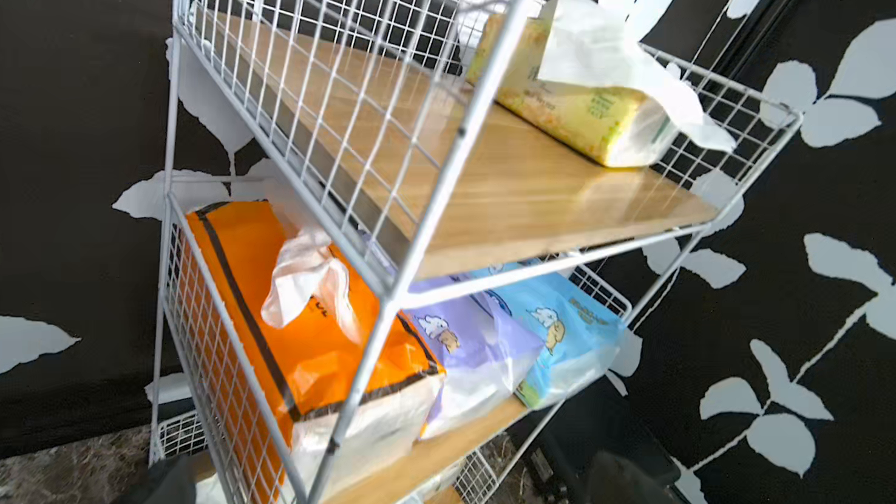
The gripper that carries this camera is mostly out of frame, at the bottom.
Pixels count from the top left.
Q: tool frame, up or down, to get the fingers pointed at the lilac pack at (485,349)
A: down
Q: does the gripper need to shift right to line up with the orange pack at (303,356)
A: nope
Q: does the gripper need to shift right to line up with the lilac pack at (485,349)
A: yep
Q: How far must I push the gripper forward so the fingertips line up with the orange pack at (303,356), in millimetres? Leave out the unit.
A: 77
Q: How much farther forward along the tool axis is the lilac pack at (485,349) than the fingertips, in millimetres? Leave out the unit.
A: 135
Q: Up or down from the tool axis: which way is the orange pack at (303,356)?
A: down
